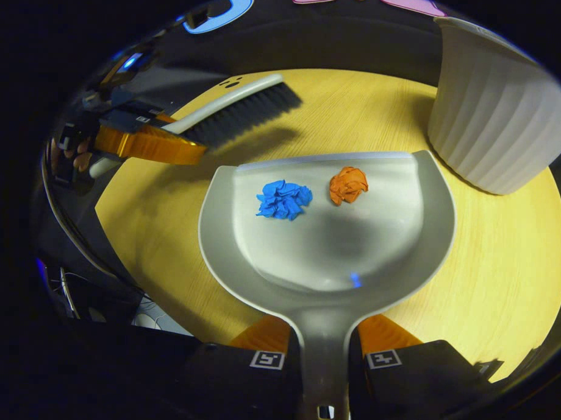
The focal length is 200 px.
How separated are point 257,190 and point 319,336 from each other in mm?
145

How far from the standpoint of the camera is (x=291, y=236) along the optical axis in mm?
157

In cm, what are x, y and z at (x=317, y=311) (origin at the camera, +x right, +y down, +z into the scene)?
(2.0, 7.1, 10.3)

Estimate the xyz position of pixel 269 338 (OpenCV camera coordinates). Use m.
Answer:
(-0.010, 0.077, 0.084)

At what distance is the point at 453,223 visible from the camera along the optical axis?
0.082 m

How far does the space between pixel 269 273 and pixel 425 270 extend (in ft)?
0.370

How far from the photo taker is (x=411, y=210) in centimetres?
12.9

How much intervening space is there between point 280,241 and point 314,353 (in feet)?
0.330

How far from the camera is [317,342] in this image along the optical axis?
80mm

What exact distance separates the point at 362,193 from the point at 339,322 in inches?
4.48

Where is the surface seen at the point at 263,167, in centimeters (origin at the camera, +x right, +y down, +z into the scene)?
(-1.7, -4.6, 18.4)

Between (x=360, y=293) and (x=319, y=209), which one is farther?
(x=319, y=209)

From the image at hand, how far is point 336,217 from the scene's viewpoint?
15.2 cm

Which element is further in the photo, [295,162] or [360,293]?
[295,162]

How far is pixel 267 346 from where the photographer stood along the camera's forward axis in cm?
7.5

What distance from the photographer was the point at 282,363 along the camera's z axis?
0.182 ft

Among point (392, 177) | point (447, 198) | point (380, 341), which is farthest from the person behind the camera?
point (392, 177)

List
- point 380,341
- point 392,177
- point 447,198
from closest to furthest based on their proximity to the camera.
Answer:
point 380,341 → point 447,198 → point 392,177

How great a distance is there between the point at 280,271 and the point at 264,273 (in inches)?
0.53

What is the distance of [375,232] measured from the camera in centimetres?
13.6

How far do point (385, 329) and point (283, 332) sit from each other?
57mm

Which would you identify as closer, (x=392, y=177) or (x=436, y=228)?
(x=436, y=228)

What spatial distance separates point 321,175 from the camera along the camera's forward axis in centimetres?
16.6
